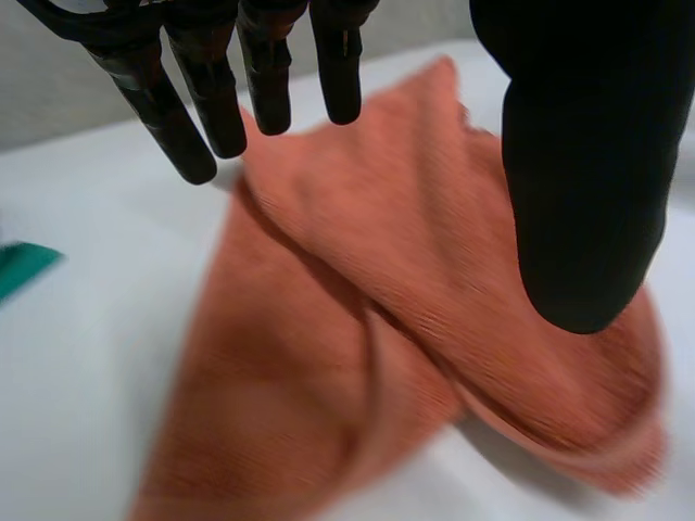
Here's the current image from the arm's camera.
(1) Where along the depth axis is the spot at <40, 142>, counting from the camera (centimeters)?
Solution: 57.4
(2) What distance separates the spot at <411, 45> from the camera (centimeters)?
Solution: 87.6
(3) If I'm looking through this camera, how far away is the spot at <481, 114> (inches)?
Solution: 20.2
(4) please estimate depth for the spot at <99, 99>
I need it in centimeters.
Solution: 60.4
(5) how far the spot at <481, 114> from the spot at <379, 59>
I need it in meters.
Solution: 0.396
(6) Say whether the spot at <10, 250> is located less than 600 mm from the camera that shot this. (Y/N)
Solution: Y.
